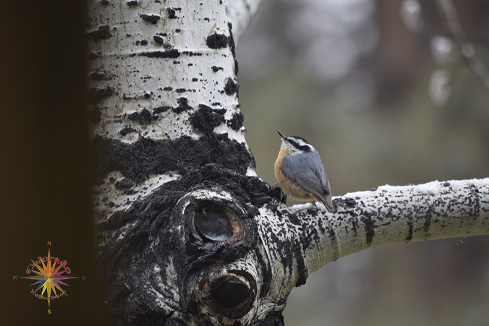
Input: I want to know how far the bird near <302, 172> is from the camera. [millimetres]
Output: 570 mm
Input: i need the depth for the spot at pixel <47, 216>
[millimetres]
Output: 298 mm
Input: Looking at this photo, what's the depth of the spot at pixel <158, 179>? [millimetres]
Output: 369 mm
Input: Under 600 mm from the camera, the spot at pixel <284, 235>? Yes or no?
Output: Yes
